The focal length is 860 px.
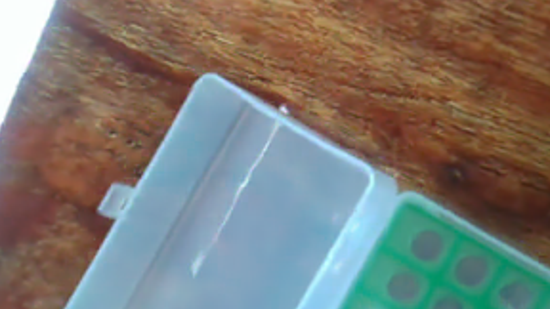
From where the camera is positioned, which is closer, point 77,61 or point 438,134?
point 438,134

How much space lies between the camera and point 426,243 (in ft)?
0.962

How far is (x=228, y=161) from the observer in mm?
437

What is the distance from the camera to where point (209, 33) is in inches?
17.23

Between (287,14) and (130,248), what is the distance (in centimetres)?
14.1

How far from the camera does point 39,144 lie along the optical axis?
0.454 meters

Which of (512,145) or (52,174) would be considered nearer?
(512,145)

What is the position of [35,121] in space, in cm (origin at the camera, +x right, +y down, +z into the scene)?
(-11.9, -1.7, 45.4)

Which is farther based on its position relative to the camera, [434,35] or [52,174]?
[52,174]

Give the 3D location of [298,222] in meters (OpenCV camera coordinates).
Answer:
(0.012, 0.034, 0.433)

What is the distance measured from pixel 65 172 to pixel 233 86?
9.5 centimetres

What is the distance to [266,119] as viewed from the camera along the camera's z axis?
43.4 cm

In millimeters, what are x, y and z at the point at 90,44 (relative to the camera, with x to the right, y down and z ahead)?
(-91, -55, 448)

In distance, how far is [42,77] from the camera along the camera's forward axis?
0.453m

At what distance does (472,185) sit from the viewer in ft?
1.372

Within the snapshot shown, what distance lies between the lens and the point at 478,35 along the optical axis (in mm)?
415

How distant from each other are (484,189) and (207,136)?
5.53 inches

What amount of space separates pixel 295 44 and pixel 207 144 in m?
0.066

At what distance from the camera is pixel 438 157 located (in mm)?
421

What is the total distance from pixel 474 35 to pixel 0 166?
0.246m

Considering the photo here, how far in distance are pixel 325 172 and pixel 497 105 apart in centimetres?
9.2
